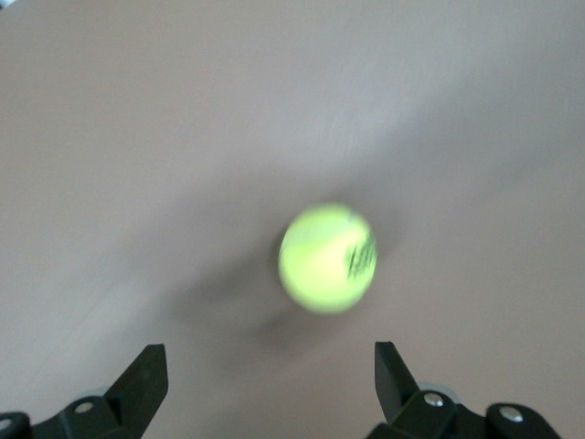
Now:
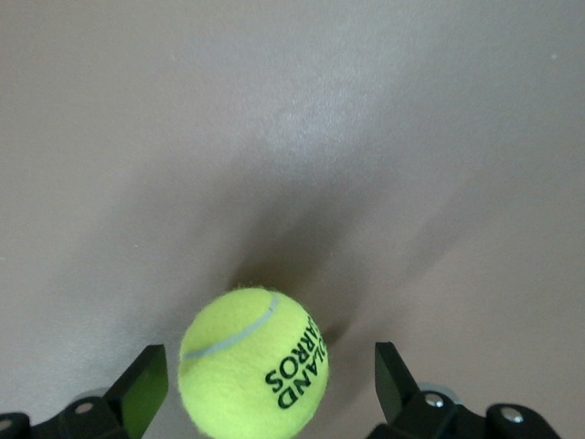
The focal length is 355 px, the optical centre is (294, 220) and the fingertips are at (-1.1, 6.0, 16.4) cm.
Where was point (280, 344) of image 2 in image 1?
[353, 243]
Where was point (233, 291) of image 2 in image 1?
[319, 206]
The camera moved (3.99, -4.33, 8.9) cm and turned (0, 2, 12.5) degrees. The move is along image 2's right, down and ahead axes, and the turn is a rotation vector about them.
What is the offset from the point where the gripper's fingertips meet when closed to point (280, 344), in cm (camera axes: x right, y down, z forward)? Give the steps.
Same point in image 1: (353, 243)
Lens distortion: small
Corrected for the turn = (353, 243) rotated by (0, -2, -12.5) degrees = (344, 231)
Parallax in y = 231 − 344 = -113 px
Pixels from centre = 231 − 220 = 11 px
Depth = (focal length × move down − pixels from centre × move ahead) ÷ parallax = (355 × (-4.33) − 11 × 8.9) ÷ (-113) = (-1537.15 − 97.9) ÷ (-113) = -1635.05 ÷ (-113) = 14.5 cm
Right of the camera = (x − centre x) × depth ÷ focal length = (280 − 294) × 14.5 ÷ 355 = -0.6 cm
Down from the camera = (y − centre y) × depth ÷ focal length = (344 − 220) × 14.5 ÷ 355 = 5.1 cm
From the fingertips = (right, down, depth) − fingertips = (-0.6, 5.1, 14.5) − (-1.1, 6.0, 16.4) = (0.5, -0.9, -1.9) cm
Between the fingers? maybe
